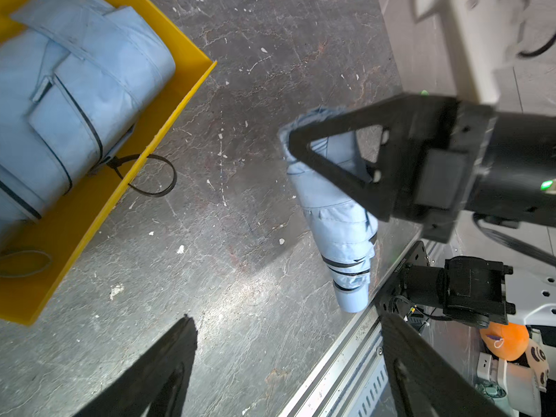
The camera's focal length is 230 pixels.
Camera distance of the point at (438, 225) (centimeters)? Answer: 11.0
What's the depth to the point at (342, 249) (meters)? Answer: 0.191
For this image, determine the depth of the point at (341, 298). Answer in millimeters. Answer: 220
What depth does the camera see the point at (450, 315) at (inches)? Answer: 13.3
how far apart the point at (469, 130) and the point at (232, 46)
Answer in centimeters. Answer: 26.3
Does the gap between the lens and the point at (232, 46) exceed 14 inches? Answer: no
